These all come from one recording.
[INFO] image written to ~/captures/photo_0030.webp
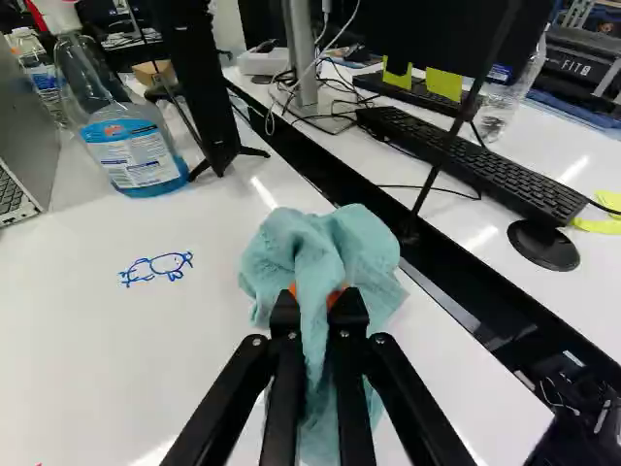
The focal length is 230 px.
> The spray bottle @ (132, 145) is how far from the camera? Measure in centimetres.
31.8
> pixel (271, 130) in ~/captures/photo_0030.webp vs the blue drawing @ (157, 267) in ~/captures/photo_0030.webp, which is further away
pixel (271, 130) in ~/captures/photo_0030.webp
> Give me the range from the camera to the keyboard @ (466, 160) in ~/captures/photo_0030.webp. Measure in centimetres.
39.7
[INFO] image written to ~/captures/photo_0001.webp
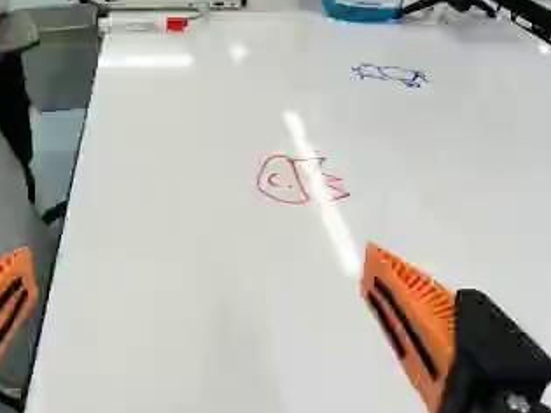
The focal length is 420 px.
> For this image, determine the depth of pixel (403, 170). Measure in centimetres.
37.8
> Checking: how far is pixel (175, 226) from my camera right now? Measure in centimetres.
29.2
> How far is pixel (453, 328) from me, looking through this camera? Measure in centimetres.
13.9
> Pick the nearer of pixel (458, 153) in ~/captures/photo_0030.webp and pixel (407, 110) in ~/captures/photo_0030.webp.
pixel (458, 153) in ~/captures/photo_0030.webp
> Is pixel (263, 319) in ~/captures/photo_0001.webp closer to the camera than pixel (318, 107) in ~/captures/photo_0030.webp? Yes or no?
yes
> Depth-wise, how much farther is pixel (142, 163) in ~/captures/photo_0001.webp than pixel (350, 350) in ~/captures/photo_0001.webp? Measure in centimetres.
9.0
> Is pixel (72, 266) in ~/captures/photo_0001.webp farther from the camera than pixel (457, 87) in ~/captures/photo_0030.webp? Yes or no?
no
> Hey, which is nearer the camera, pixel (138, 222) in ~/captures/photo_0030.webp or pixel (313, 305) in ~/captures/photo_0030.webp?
pixel (313, 305) in ~/captures/photo_0030.webp
